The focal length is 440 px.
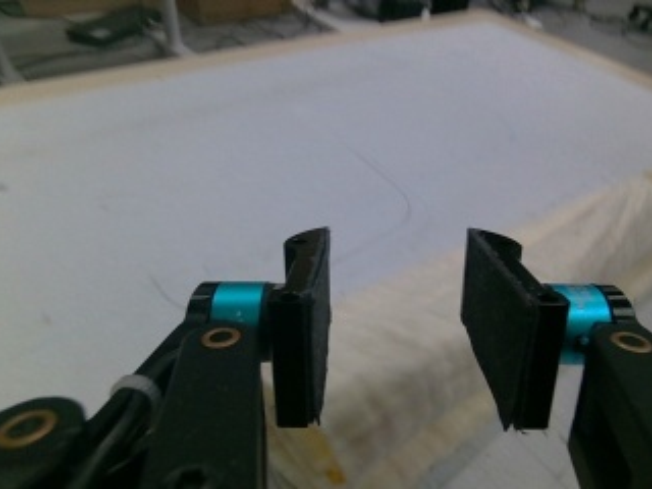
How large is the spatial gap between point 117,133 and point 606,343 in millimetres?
299

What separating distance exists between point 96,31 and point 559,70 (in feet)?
6.797

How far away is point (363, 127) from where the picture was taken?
1.038ft

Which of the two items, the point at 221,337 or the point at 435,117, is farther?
the point at 435,117

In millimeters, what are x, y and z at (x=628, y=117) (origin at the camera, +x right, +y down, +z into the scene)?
(261, -110, 363)

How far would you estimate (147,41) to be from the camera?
2002mm

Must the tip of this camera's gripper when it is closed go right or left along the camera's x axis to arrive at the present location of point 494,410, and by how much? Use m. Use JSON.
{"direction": "right", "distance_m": 0.049}

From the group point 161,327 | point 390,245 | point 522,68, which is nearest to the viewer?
point 161,327

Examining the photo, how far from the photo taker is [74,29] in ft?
6.430

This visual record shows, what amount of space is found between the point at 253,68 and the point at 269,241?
21.0 cm

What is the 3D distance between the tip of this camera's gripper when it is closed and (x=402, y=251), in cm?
11.8

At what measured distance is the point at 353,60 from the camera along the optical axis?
0.403 m

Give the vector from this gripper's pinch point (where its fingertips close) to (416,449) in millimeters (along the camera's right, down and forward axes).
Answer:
(16, 66, 44)

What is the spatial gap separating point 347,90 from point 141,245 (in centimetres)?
21.4

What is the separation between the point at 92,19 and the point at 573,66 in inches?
87.94

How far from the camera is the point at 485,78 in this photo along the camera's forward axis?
1.302 feet

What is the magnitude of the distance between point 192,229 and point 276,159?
0.251 feet

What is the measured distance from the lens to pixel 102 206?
239mm

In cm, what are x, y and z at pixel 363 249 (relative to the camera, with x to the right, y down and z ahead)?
(2.0, 0.3, 22.7)

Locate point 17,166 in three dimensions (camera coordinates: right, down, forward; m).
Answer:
(-0.174, -0.044, 0.260)

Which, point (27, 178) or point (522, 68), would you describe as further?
point (522, 68)

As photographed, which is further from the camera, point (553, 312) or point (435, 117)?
point (435, 117)

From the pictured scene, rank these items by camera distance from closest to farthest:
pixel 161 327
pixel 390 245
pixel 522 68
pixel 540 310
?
pixel 540 310 < pixel 161 327 < pixel 390 245 < pixel 522 68

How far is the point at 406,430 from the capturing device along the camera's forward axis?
0.160 meters

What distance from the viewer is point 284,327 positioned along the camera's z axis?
0.075 meters

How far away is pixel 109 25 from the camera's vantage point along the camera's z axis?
1.995m

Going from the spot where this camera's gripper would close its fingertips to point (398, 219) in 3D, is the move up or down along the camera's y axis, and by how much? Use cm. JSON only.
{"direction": "up", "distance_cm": 2.2}
